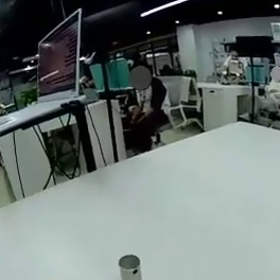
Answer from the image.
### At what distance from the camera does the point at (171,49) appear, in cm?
599.3

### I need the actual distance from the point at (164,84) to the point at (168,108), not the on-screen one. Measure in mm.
400

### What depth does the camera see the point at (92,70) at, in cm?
180.5

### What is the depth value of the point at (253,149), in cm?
60.3

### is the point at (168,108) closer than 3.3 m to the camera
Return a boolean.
true

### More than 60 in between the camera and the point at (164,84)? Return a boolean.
true

